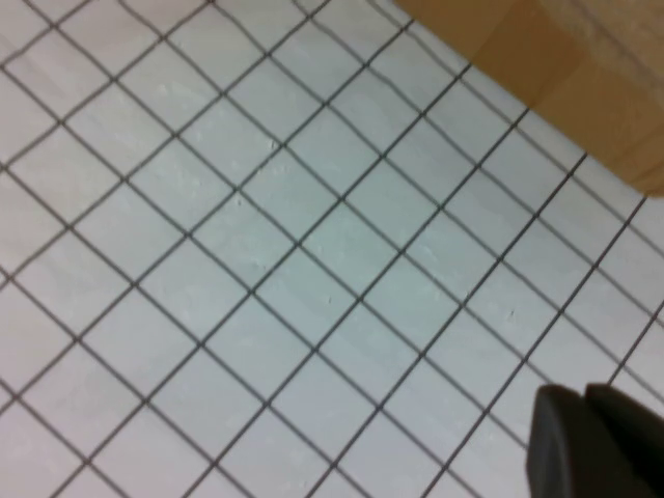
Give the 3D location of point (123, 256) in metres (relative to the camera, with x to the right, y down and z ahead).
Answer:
(-0.112, -0.003, 0.344)

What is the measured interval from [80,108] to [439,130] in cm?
21.5

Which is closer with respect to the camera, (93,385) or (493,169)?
(93,385)

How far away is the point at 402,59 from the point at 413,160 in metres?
0.070

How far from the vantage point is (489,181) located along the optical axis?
1.308 feet

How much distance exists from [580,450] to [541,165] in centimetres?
34.6

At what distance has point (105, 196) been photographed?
0.351m

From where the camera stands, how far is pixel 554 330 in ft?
1.247

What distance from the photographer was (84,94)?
36.4 cm

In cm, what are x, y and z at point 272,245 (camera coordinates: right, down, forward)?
(-3.3, -1.0, 36.1)

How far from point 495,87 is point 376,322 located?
180 mm

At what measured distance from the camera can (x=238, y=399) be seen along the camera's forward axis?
1.101 feet

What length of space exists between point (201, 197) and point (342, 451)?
0.162 m

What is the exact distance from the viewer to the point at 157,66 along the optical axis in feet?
1.236

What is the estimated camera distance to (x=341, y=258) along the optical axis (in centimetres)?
36.7

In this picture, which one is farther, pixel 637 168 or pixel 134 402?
pixel 637 168

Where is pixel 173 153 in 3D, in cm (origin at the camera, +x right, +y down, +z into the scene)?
(-9.0, -6.3, 36.5)

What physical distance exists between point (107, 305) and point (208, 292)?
5.2cm

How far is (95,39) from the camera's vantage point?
0.374m

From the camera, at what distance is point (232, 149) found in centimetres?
37.2
